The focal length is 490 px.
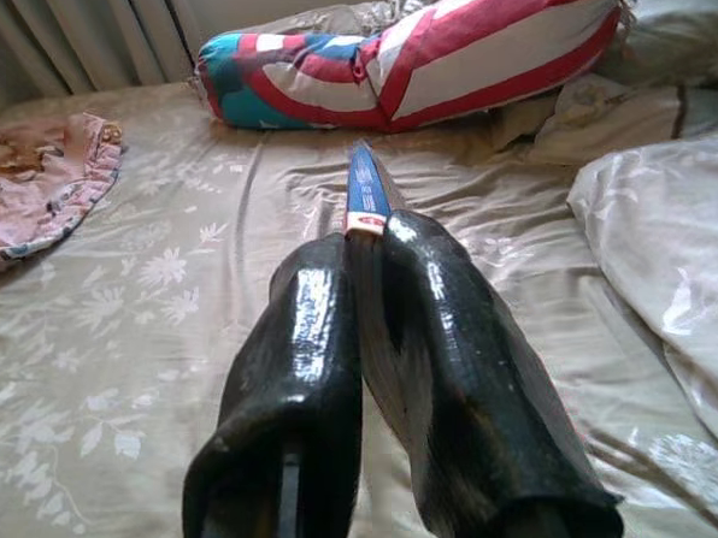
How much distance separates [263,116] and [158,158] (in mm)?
239

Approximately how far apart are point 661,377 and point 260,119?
0.84m

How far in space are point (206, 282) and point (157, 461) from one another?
267 millimetres

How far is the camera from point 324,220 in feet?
2.43

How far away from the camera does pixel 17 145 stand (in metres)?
1.10

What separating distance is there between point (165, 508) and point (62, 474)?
0.12 m

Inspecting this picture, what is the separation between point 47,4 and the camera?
50.85 inches

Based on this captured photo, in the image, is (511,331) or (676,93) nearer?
(511,331)

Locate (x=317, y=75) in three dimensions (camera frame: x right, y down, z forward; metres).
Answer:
(-0.080, -0.370, 0.903)

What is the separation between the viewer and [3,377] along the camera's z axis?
0.58 m

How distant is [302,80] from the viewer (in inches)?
36.03

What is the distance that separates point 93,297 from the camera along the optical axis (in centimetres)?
67.6

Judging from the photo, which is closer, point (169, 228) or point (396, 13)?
point (169, 228)

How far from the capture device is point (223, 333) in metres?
0.58

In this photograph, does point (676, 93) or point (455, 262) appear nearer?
point (455, 262)

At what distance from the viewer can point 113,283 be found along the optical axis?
2.286ft

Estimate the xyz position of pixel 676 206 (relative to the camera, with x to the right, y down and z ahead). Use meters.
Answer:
(0.331, -0.066, 0.502)
